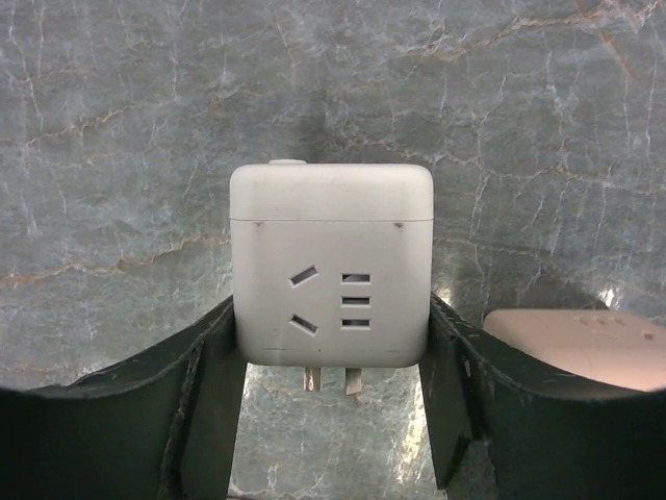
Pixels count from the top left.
the point at (15, 333) range from camera (cm) ... 17.9
the white cube plug at (332, 266) distance to camera (cm) ... 10.5
camera-to-table at (126, 126) distance (cm) ... 16.4
the point at (67, 297) z distance from camera (cm) ... 17.6
3D dist the white cube plug at (332, 266) to the table at (126, 126) (cm) ... 11.6
the point at (209, 202) distance from viewpoint (cm) ... 16.7
Distance (the point at (100, 114), the point at (341, 163)) (cm) ... 10.0
the point at (341, 163) z-depth (cm) ... 16.2
